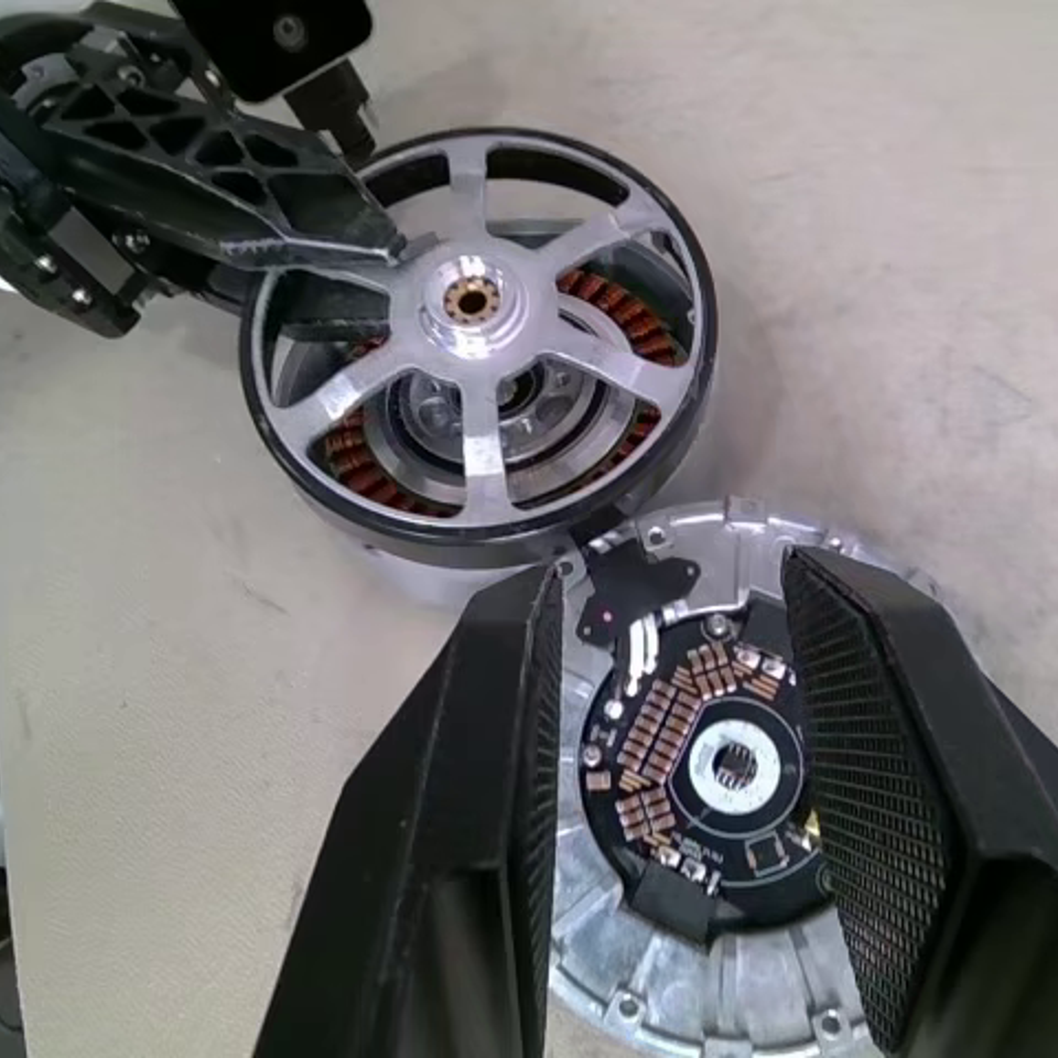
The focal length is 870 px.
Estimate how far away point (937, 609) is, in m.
0.077
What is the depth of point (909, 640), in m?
0.072
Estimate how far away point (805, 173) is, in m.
0.232
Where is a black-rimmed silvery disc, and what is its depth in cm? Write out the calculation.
Position in the image: (492, 395)
Edges: (335, 520), (647, 181)
Apparent size = √((647 - 335)² + (520 - 181)²) = 461 px
Physical size ≈ 9.0 cm
Depth = focal length · physical size / apparent size = 870 · 9.0 / 461 = 17.0 cm
